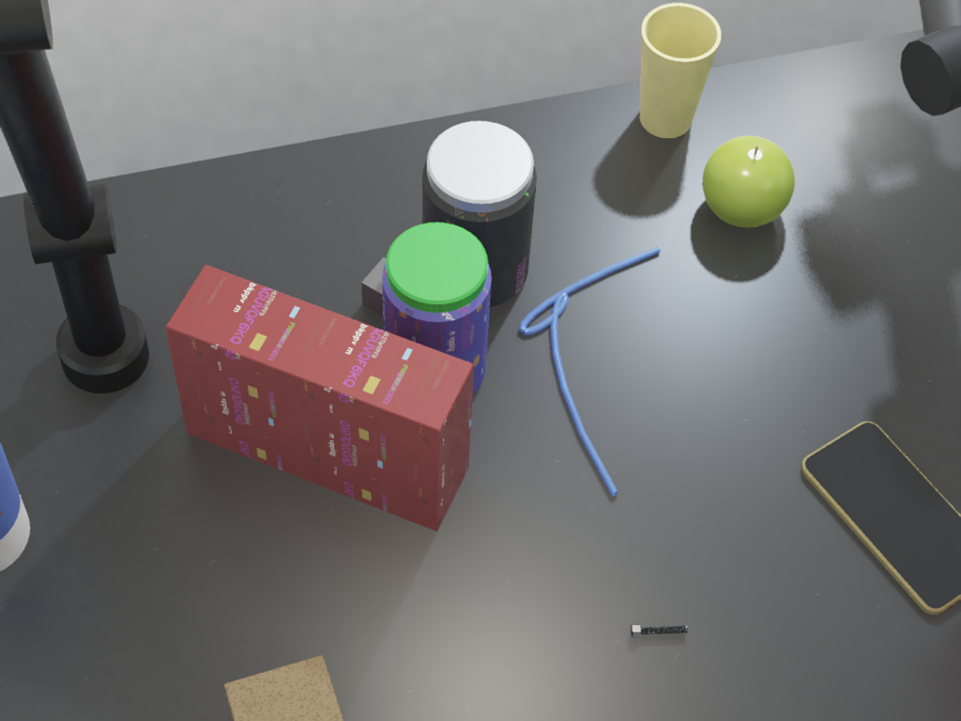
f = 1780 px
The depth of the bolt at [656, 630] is 1.3 m.
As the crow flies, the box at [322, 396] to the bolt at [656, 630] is 0.3 m.
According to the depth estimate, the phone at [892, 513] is 1.4 m from the camera.
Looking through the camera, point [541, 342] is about 1.5 m away.
